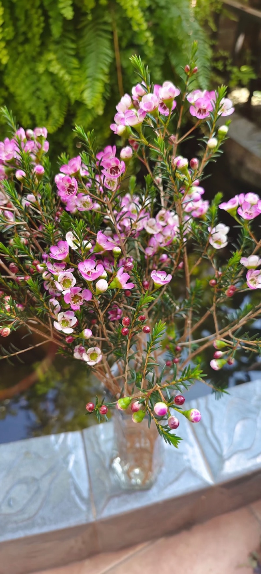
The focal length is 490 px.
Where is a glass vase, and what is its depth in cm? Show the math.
Position in the image: (135, 452)
Edge pixels: (129, 408), (142, 489)
Apparent size = sqrt((142 - 129)^2 + (489 - 408)^2) = 82 px
Actual size: about 12.0 cm
Distance from the camera = focal length * actual size / apparent size = 490 * 12.0 / 82 = 71.7 cm
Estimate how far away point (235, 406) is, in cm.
82.2
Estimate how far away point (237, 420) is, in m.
0.810
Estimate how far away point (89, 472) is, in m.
0.757
